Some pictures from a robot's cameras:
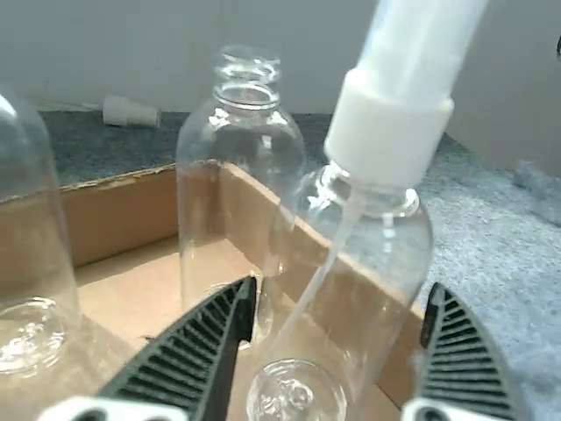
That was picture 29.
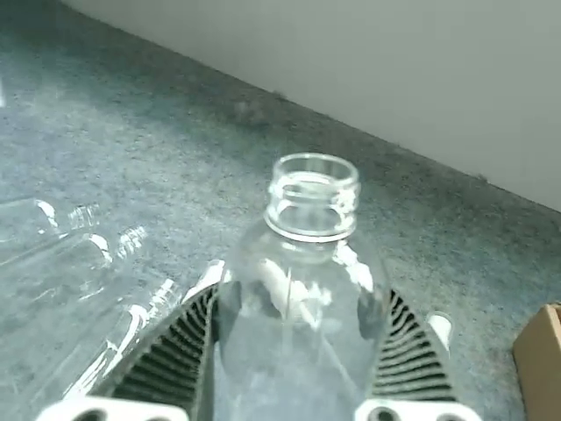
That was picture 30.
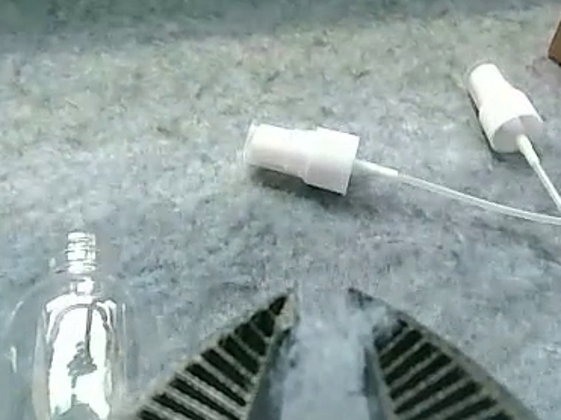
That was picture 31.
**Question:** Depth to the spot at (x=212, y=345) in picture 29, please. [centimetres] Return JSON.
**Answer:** {"result_cm": 9.5}

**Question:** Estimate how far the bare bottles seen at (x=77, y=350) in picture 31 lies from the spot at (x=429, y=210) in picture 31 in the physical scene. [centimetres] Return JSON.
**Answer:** {"result_cm": 13.4}

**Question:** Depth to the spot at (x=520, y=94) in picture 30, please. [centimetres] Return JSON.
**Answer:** {"result_cm": 36.5}

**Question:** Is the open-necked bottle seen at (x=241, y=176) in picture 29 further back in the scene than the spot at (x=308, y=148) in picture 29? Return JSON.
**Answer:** {"result": false}

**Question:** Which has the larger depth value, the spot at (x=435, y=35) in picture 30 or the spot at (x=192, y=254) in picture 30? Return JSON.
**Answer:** {"result": "spot at (x=435, y=35) in picture 30"}

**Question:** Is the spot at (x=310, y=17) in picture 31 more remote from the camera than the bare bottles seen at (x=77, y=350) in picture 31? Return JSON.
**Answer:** {"result": true}

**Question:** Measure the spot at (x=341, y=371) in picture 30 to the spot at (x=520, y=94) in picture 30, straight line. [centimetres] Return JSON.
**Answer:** {"result_cm": 36.5}

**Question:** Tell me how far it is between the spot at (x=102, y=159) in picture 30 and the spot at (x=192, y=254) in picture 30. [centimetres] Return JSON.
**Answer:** {"result_cm": 12.5}

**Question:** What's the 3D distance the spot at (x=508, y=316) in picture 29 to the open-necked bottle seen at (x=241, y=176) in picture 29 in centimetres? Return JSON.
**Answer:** {"result_cm": 17.0}

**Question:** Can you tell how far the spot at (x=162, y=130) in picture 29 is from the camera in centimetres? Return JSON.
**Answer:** {"result_cm": 32.4}

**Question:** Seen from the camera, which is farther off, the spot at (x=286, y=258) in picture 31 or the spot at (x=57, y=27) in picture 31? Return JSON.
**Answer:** {"result": "spot at (x=57, y=27) in picture 31"}

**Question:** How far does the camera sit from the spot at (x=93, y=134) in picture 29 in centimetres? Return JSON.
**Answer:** {"result_cm": 29.4}

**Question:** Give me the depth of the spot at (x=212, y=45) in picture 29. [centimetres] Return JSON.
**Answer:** {"result_cm": 34.4}

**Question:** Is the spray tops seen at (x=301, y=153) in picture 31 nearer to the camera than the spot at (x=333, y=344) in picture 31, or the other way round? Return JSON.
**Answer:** {"result": "spot at (x=333, y=344) in picture 31"}

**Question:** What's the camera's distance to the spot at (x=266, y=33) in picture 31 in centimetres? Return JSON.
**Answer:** {"result_cm": 32.0}

